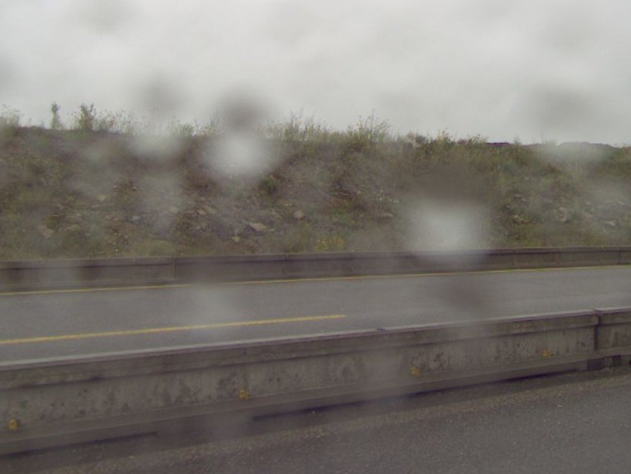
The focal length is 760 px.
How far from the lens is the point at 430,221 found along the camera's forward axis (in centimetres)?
2583

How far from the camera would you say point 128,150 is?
22.8m

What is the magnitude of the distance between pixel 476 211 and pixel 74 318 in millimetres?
20401

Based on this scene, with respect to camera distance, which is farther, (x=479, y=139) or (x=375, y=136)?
(x=479, y=139)

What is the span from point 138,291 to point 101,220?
9020 mm

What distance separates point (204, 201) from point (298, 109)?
6964 millimetres

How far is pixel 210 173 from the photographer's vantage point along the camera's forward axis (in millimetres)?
23479

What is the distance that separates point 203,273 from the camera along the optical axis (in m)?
13.2

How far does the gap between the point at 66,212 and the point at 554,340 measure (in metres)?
15.3

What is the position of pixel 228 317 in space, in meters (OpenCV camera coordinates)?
(-1.03, 0.90, 9.00)

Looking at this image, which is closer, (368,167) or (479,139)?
(368,167)

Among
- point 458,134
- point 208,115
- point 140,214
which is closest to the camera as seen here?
point 140,214

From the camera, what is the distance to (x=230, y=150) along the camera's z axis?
983 inches

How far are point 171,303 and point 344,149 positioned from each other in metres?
18.2

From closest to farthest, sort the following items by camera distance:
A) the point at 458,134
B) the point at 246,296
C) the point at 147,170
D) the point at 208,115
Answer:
the point at 246,296 < the point at 147,170 < the point at 208,115 < the point at 458,134

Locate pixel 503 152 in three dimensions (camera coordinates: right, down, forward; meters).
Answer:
(7.99, -3.48, 33.03)

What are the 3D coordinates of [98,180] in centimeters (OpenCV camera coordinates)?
(-615, -151, 2117)

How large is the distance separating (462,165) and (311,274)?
16.5m

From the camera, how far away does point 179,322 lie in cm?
850

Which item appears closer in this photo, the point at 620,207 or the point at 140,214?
the point at 140,214

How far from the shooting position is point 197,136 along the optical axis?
24.8 meters

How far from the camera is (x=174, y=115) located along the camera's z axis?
81.2 ft

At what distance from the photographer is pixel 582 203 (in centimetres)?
3121
